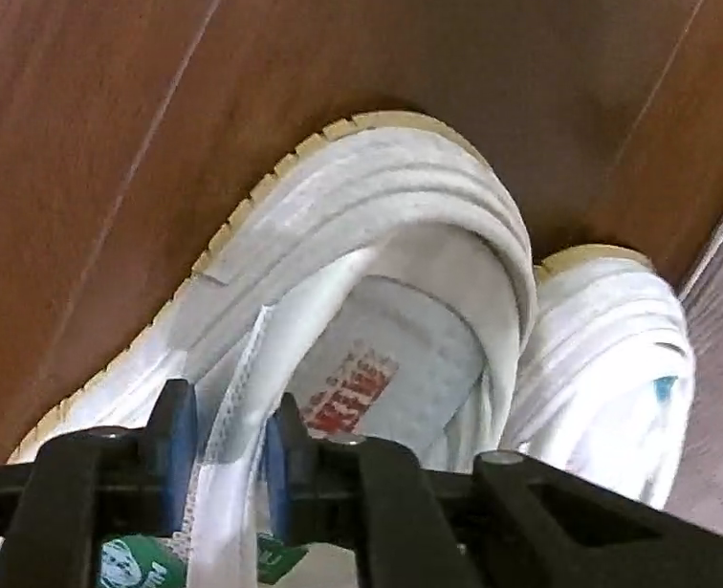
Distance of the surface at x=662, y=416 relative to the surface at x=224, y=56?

0.179 m

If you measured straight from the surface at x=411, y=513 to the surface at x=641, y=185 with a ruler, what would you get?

0.189 m

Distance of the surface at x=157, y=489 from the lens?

0.097 m

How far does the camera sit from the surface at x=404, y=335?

0.178 m

